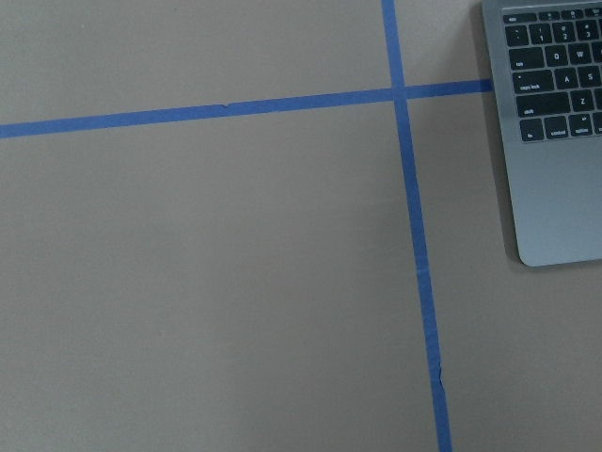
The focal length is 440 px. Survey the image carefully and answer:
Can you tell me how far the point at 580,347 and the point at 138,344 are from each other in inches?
12.85

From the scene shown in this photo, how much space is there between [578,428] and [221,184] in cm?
32.0

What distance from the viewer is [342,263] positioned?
1.070ft

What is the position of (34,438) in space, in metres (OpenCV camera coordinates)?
(-0.190, 0.150, 0.309)

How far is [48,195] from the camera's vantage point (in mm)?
323

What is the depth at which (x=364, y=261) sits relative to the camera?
1.071 feet

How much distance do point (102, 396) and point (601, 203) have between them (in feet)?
1.30

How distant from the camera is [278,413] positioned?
12.44 inches

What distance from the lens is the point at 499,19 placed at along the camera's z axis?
1.109 feet

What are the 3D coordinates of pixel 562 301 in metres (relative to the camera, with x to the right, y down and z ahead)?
(0.196, 0.055, 0.327)

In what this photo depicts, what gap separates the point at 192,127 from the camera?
1.083 feet

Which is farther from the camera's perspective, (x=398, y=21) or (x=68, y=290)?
(x=398, y=21)

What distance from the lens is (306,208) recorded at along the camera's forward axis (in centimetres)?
32.8

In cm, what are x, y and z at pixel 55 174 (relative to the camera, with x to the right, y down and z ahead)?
(-18.3, -3.9, 32.4)

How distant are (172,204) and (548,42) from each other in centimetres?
31.2

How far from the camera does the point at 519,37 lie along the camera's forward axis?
0.34m

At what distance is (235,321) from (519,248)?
0.716ft

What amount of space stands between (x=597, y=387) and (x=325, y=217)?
0.24 meters

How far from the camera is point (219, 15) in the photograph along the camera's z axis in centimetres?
33.8
